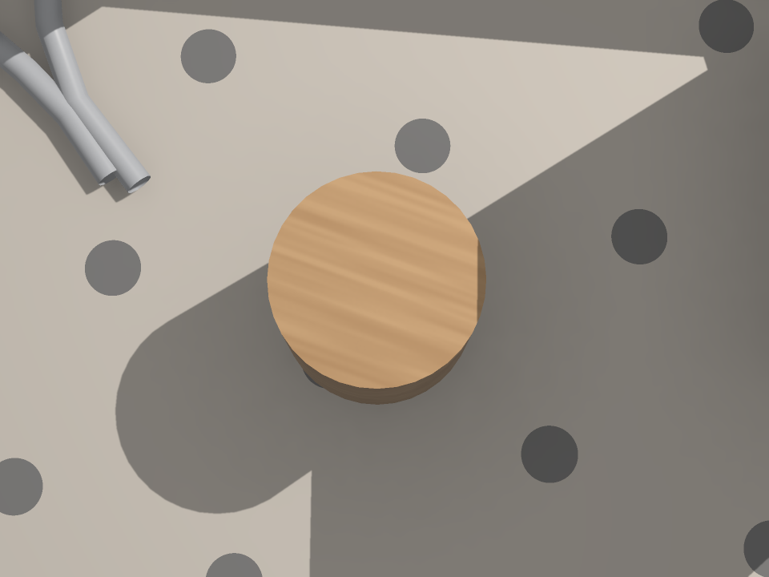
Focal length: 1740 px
what depth is the cylinder at (376, 286) at
Around 36.2cm
depth of the spot at pixel (305, 217)
Around 36.4cm
How far is the spot at pixel (389, 216) from where the picture was taken?
Around 36.4cm
Less than 90cm from the camera: is that where the spot at pixel (257, 90) is?
Yes
Camera distance of the spot at pixel (429, 520)?
Around 40.9cm
